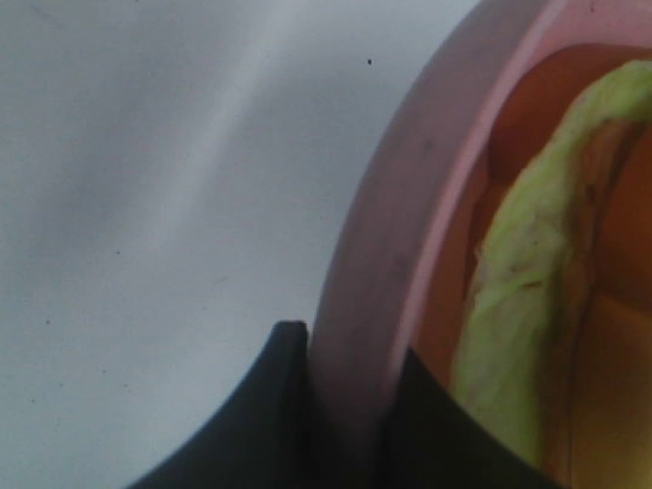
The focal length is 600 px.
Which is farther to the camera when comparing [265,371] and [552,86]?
[552,86]

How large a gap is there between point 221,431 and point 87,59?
0.618ft

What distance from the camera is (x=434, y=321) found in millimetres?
125

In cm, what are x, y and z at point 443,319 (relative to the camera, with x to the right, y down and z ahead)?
(2.5, 1.6, 12.6)

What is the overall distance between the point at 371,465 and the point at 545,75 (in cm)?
8.5

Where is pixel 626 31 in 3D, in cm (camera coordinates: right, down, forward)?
(7.2, -5.1, 14.2)

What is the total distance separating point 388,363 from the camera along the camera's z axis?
3.32 inches

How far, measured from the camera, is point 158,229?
25.4 centimetres

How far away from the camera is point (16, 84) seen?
0.21m

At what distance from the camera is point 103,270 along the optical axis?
243 mm

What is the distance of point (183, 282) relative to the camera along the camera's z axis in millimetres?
267

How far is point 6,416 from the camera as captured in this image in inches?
9.08

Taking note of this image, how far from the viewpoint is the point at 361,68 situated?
12.22 inches

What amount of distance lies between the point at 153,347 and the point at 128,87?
11.1 centimetres

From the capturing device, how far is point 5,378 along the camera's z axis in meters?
0.23

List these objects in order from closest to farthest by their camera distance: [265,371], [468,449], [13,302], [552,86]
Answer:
[468,449], [265,371], [552,86], [13,302]

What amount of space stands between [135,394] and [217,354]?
0.04 meters

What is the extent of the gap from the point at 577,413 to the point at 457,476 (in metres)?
0.07

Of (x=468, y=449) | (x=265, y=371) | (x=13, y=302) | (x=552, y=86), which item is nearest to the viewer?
(x=468, y=449)

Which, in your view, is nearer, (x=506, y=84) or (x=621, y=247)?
(x=506, y=84)

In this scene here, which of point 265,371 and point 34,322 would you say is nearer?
point 265,371

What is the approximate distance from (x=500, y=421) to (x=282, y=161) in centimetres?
18.4

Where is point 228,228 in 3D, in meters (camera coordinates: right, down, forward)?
(-0.045, -0.008, 0.277)
